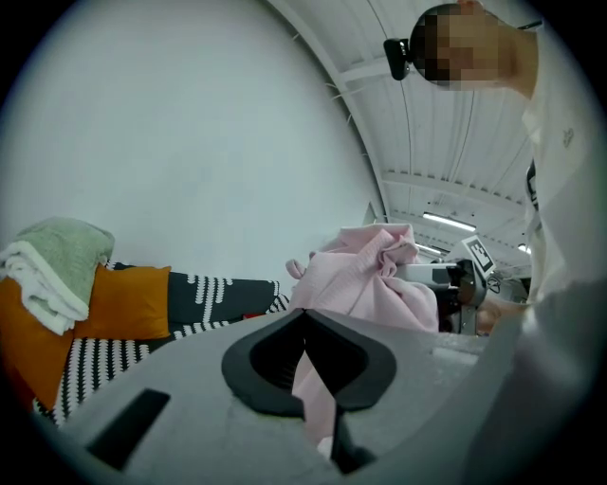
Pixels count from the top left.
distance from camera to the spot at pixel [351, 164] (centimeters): 183
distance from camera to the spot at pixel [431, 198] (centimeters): 239
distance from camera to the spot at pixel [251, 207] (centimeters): 97
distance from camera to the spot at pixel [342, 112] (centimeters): 139
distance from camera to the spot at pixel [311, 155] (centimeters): 125
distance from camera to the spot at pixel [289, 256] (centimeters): 141
